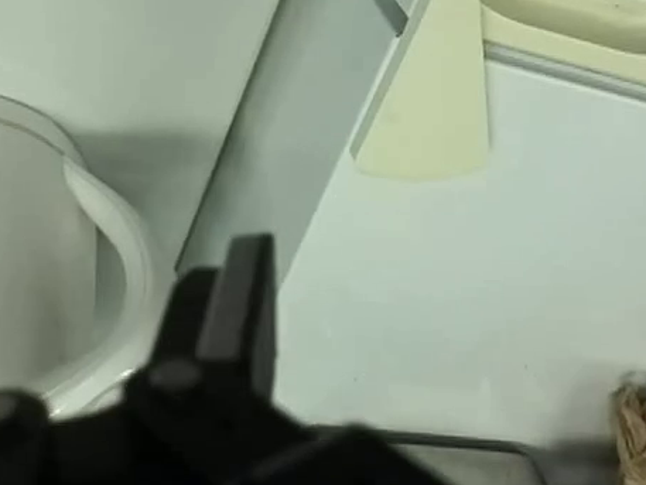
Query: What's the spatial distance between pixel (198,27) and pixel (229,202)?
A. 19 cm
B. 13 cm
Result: B
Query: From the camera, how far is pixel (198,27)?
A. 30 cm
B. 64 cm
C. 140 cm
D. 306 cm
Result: B
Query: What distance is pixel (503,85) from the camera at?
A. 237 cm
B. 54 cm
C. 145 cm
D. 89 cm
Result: B
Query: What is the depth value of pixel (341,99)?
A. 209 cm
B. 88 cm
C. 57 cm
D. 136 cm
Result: C
